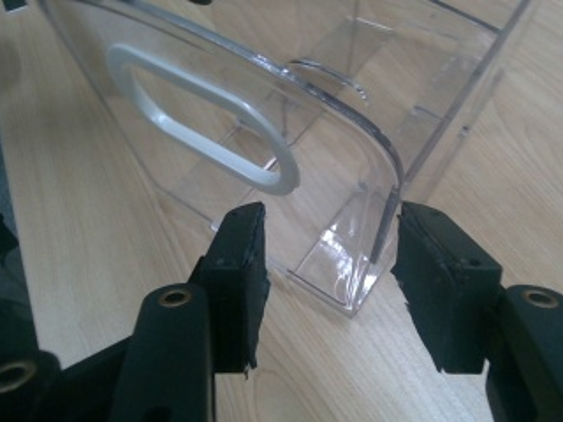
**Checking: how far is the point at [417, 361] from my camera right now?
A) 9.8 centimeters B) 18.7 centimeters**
B

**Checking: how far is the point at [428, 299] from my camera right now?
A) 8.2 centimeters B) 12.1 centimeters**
A

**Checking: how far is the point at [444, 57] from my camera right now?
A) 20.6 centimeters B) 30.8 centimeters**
B

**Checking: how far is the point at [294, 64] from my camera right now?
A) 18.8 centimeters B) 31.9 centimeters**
B

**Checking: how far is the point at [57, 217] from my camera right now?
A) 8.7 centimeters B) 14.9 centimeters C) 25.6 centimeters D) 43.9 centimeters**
C

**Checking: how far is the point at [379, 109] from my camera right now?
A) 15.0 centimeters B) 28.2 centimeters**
B

